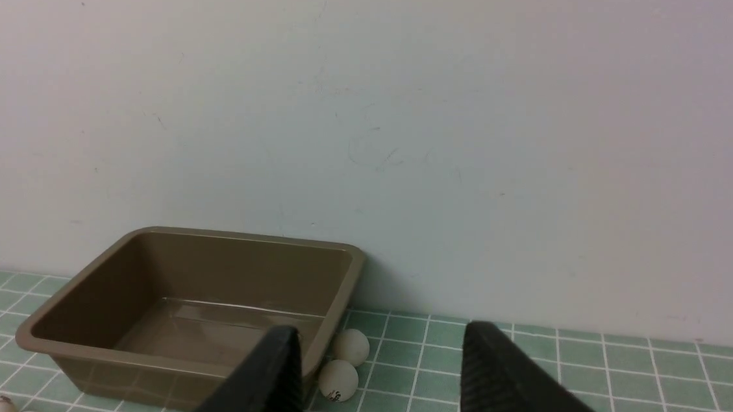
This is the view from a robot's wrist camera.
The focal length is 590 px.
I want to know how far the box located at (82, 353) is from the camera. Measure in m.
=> 0.544 metres
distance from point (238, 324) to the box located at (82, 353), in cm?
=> 19.7 centimetres
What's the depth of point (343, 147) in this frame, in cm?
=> 62.7 centimetres
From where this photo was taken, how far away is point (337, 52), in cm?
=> 57.7 centimetres
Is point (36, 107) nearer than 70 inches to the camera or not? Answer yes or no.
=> yes
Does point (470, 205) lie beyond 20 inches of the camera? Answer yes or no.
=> yes
